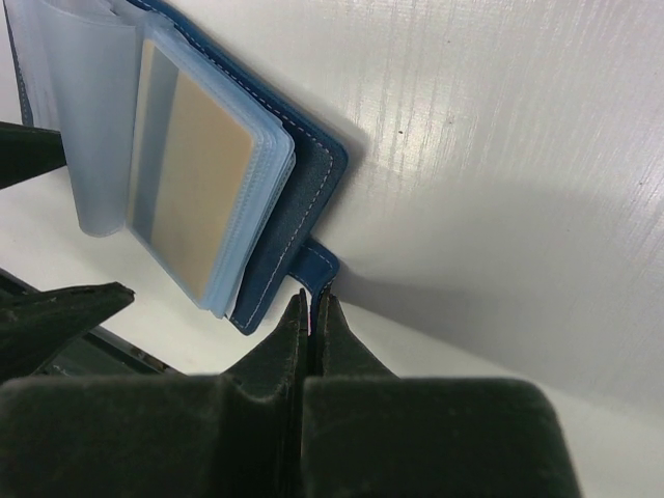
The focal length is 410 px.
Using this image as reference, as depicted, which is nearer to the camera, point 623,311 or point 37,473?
point 37,473

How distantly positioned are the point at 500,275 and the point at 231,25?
112 millimetres

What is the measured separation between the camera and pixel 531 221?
0.109 m

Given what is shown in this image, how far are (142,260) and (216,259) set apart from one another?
0.281 ft

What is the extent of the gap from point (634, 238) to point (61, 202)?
10.43 inches

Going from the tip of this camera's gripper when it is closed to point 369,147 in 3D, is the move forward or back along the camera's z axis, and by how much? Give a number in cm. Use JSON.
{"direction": "back", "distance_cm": 2.7}

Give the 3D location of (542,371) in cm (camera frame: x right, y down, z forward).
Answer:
(6.6, 3.9, 12.9)

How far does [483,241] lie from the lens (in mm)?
118

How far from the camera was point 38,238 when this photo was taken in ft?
0.876

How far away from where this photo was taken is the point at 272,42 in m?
0.121

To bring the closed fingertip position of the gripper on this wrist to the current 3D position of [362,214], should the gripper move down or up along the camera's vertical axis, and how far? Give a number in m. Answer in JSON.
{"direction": "up", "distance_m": 0.032}

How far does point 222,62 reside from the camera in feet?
0.414

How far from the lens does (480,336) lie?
0.440 ft

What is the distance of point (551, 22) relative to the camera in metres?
0.087

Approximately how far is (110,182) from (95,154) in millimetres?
14

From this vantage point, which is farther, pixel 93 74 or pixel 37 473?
pixel 93 74

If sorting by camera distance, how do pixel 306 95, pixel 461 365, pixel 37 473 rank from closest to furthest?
pixel 37 473
pixel 306 95
pixel 461 365

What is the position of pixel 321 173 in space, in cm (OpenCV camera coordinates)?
(-0.4, -2.3, 12.3)

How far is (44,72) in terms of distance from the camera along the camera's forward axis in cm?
15.5

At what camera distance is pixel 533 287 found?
117 mm

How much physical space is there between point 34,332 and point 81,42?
95mm

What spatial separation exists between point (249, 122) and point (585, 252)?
98 millimetres

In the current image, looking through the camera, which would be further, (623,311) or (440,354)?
(440,354)

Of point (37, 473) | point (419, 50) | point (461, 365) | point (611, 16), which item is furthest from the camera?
point (461, 365)

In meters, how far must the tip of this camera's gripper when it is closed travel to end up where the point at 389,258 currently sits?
0.032

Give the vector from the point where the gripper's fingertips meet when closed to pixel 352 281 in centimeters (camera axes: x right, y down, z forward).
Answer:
(1.2, -0.8, 0.1)

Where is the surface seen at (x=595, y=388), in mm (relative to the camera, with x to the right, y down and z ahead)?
(80, 42, 123)
